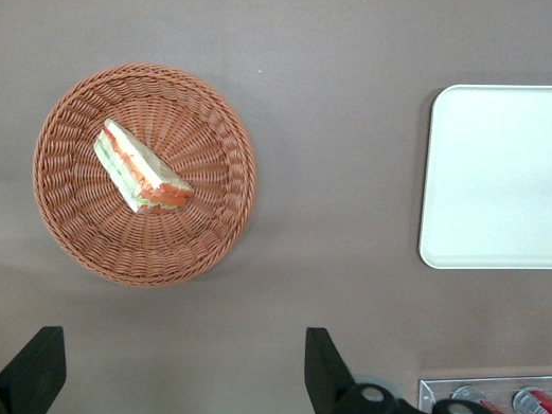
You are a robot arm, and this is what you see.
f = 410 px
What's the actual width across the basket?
roughly 0.292 m
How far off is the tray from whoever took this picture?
roughly 0.590 m
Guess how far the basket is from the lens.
roughly 0.577 m
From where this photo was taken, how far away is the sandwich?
roughly 0.483 m
